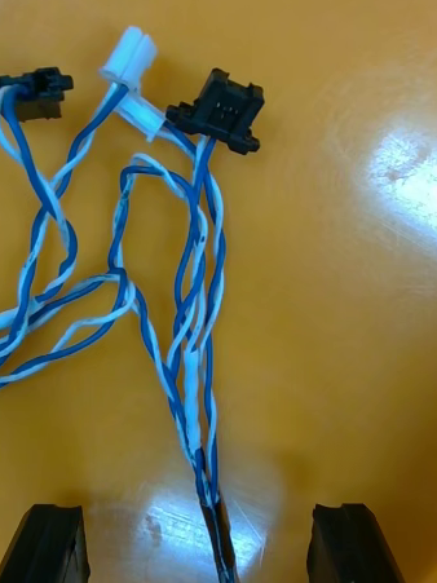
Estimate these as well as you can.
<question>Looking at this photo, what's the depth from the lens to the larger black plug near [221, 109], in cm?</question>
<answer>7.7</answer>
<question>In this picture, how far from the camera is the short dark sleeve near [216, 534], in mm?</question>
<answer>113</answer>
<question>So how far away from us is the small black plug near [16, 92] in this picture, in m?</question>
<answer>0.068</answer>
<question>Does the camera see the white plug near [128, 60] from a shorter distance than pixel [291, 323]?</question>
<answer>yes</answer>
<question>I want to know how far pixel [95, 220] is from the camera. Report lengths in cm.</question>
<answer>8.9</answer>
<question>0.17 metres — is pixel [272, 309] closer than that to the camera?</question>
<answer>yes</answer>
